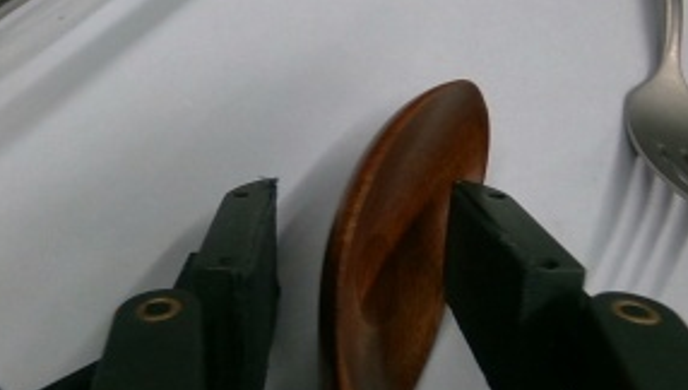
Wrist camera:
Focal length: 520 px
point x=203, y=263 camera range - 71 mm
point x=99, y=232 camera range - 109 mm
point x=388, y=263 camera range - 92 mm
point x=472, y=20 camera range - 149 mm
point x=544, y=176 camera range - 130 mm
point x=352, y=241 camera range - 88 mm
